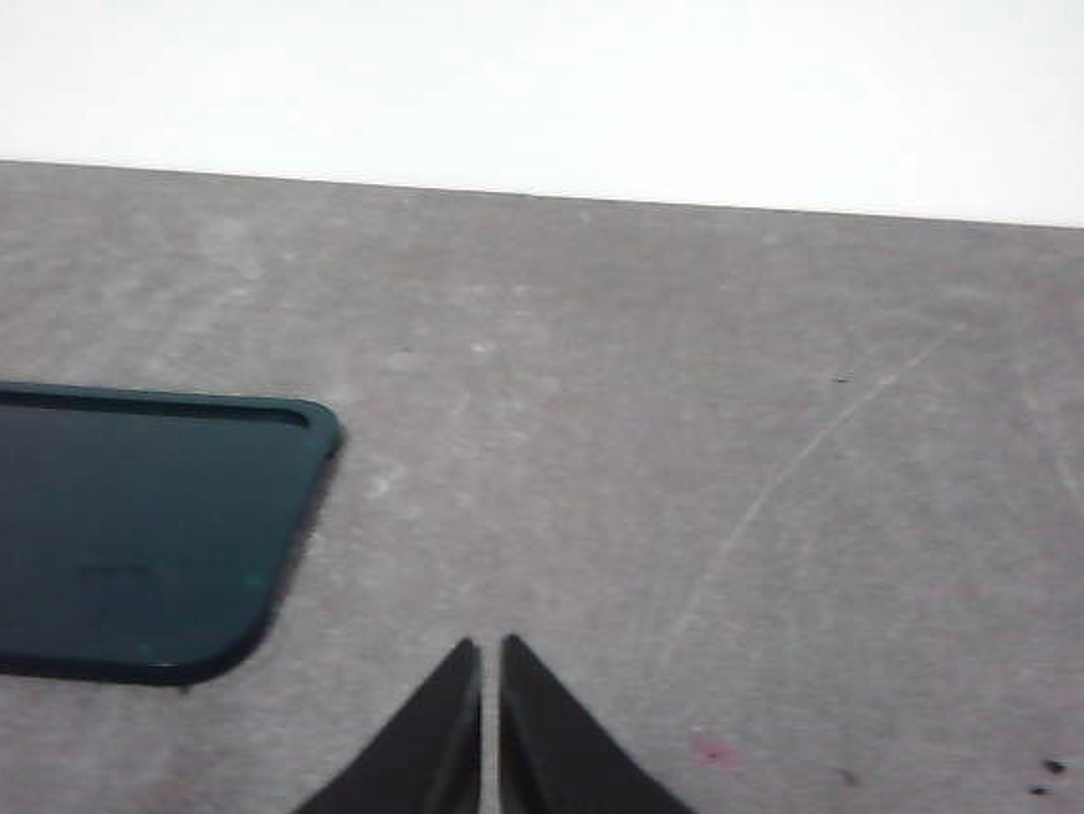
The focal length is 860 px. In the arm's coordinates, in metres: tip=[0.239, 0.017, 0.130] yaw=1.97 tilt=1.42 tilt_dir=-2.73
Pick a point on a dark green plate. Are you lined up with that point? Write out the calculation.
Dark green plate: pixel (70, 521)
Where the gripper would land if it went straight down: below the picture
Offset right in the picture ≈ -0.157 m
Offset up in the picture ≈ 0.175 m
Picture right, in the arm's axes = (cos(yaw), sin(yaw)) = (cos(1.97), sin(1.97)) = (-0.389, 0.921)
Picture up, in the arm's axes = (-sin(yaw), cos(yaw)) = (-0.921, -0.389)
Move = offset right × picture right + offset up × picture up = -0.157 × (-0.389, 0.921) + 0.175 × (-0.921, -0.389) = (-0.100, -0.213) m
New position = tip + move = (0.239, 0.017) + (-0.100, -0.213) = (0.139, -0.196) m
Distance to move = √((-0.100)² + (-0.213)²) = 0.235 m
Lined up (within 0.02 m)? 0.235 ≥ 0.02, so no
